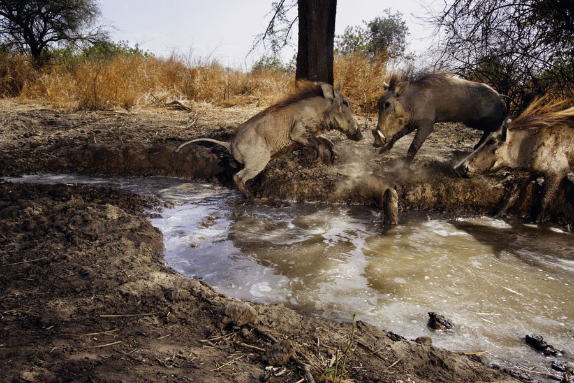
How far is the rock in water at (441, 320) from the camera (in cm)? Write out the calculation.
Edge pixels: (427, 314), (453, 325)
Actual span ≈ 16.6 cm
Span in the image = √((453 − 427)² + (325 − 314)²) = 28 px
Focal length ≈ 420 px
Distance = focal length × actual span / span in the image = 420 × 16.6 / 28 = 249.0 cm
